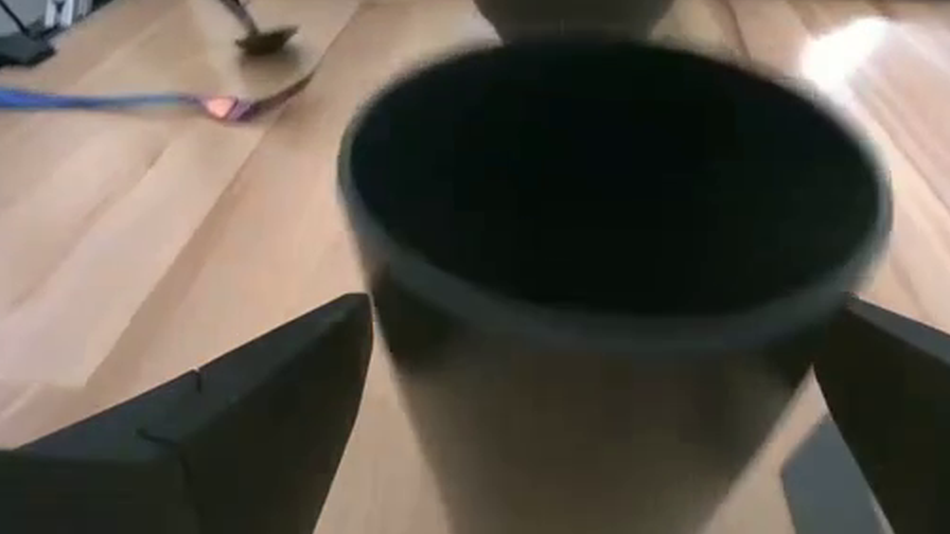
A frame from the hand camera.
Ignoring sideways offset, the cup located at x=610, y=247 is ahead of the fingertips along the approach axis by 2.9 centimeters.
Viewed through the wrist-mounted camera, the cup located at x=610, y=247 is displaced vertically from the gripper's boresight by 0.1 centimeters up.
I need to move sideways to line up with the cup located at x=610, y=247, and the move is 0.6 centimeters to the right.
